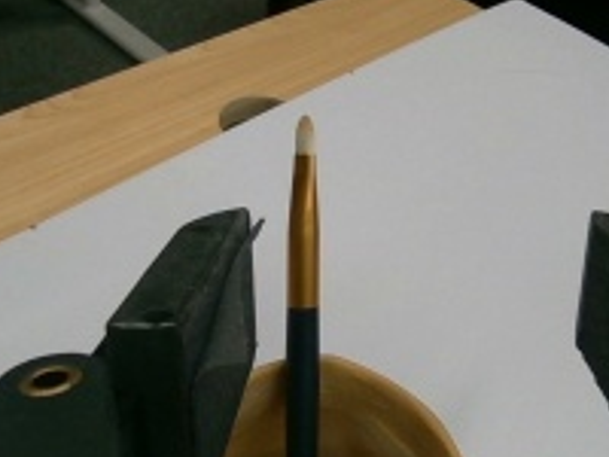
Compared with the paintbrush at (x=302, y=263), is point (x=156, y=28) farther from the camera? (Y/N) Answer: Y.
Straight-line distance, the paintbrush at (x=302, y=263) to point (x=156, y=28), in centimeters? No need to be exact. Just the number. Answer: 164
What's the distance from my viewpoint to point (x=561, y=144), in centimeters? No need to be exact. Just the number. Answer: 37
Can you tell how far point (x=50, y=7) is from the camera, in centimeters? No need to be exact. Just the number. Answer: 170
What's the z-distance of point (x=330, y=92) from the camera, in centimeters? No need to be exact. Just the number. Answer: 38
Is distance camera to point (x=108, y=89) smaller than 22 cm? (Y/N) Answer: N.
